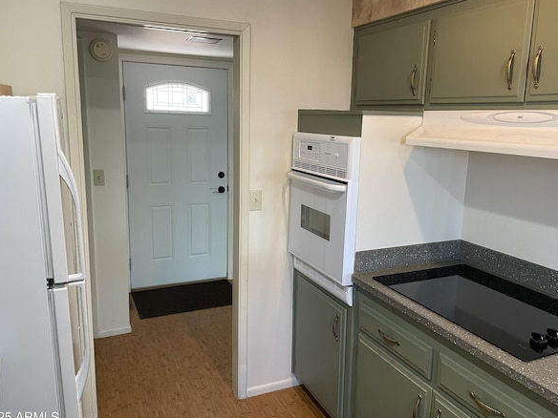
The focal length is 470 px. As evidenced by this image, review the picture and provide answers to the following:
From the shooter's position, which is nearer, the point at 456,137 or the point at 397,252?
the point at 456,137

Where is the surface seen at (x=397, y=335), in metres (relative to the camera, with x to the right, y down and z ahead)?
(0.49, 0.52, 1.89)

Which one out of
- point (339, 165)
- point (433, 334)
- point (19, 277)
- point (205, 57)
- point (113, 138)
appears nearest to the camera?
point (19, 277)

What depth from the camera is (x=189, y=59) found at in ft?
13.5

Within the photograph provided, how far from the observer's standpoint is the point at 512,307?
6.06 ft

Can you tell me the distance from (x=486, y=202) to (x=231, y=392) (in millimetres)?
1823

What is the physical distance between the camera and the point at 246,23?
236 centimetres

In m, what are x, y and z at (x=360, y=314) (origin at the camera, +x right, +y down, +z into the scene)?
(0.38, 0.49, 2.15)

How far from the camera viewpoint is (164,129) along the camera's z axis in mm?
4152

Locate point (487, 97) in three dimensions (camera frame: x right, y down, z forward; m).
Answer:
(0.82, -0.44, 1.81)

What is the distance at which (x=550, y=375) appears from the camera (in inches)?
51.5

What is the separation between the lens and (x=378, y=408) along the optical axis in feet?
6.75

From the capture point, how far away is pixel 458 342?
155 cm

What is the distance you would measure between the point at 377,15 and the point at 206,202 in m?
2.55

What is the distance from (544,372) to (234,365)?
72.8 inches

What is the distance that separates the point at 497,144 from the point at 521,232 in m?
0.64

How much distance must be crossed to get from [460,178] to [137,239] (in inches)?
115

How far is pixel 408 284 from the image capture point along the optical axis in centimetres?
207

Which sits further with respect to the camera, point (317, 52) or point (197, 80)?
point (197, 80)

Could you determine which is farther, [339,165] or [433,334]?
[339,165]

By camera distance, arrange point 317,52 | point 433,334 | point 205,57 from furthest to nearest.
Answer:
point 205,57
point 317,52
point 433,334

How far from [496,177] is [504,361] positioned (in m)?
1.06

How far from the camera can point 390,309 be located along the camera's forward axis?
6.36 feet
